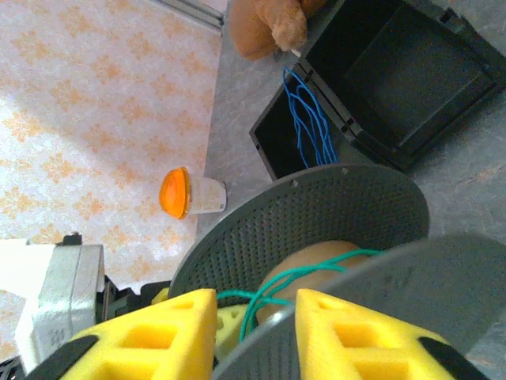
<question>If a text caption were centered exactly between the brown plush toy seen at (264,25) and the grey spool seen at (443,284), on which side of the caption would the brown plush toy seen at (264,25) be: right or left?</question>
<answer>Left.</answer>
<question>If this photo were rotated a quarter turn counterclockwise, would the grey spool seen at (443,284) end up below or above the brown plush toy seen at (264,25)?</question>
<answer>Above.</answer>
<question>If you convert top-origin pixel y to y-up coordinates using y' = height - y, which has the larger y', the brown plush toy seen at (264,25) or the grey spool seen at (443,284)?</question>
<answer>The brown plush toy.</answer>
